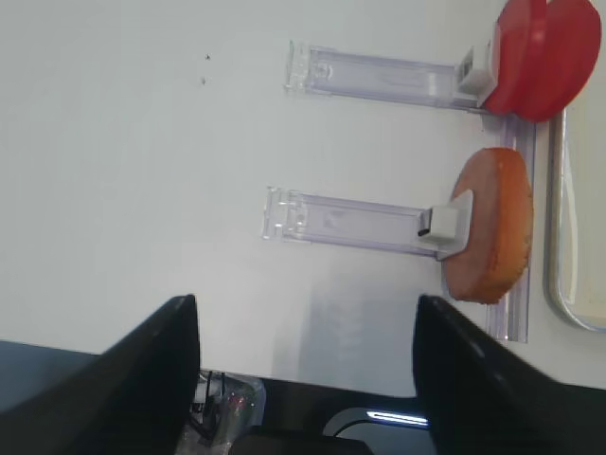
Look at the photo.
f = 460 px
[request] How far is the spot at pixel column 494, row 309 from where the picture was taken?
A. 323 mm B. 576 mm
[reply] A.
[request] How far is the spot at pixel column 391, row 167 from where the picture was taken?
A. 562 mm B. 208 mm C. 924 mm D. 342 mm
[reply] D.
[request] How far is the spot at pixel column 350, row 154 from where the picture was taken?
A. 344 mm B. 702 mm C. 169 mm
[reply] A.
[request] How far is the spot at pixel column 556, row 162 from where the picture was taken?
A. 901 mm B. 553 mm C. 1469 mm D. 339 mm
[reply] D.
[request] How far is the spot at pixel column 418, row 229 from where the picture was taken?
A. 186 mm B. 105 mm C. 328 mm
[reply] C.
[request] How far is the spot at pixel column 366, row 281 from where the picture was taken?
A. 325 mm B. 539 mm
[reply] A.
